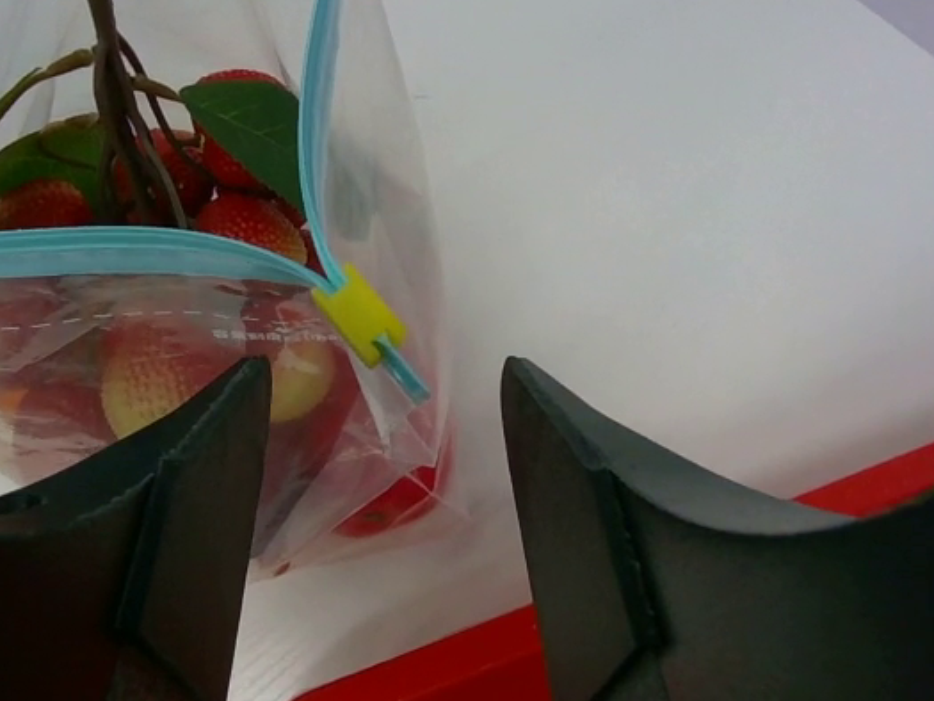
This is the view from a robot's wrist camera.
the green leaf at (248, 116) along-axis offset from the gripper tips = 3.5 inches
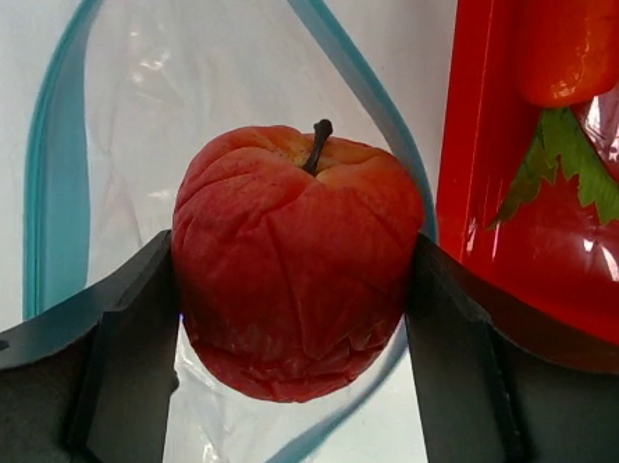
the carrot at (571, 47) along-axis offset from the gripper tips = 3.6 inches
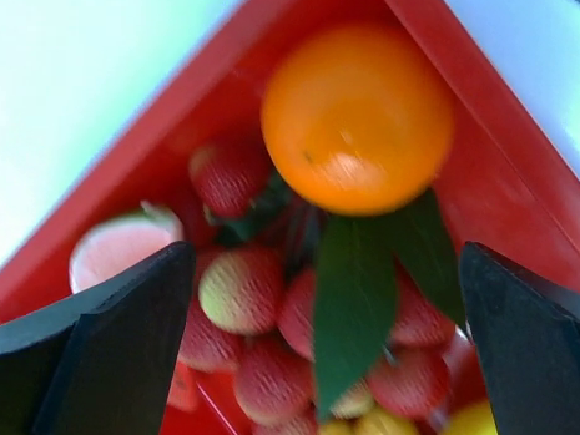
the orange ball along-axis offset from the gripper tips = 2.0 inches
